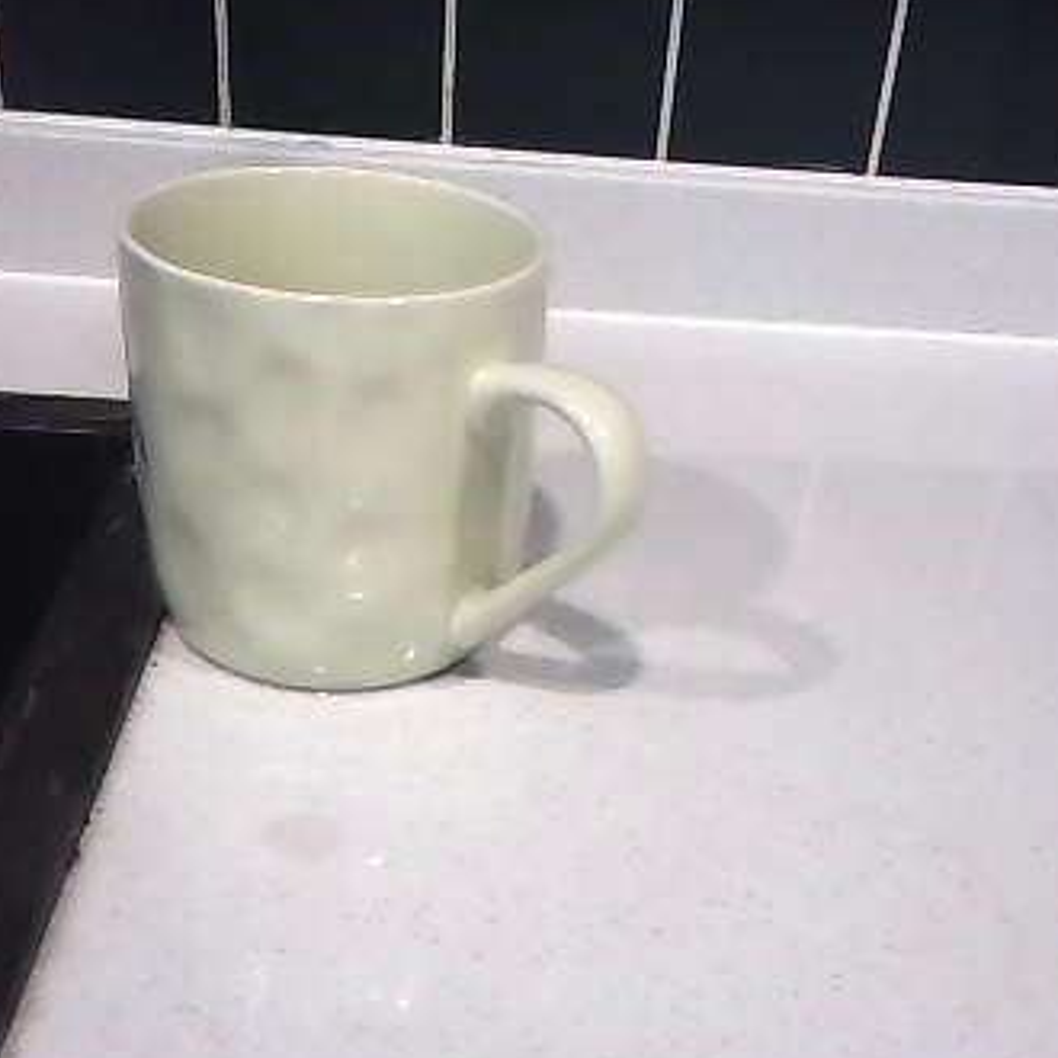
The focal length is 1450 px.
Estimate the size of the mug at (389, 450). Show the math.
Actual span ≈ 11.9 cm
Edges: (360, 171), (413, 678)
Span in the image = √((413 − 360)² + (678 − 171)²) = 510 px
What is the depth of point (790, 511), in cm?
41.3
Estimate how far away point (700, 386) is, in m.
0.490
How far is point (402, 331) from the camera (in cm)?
27.2
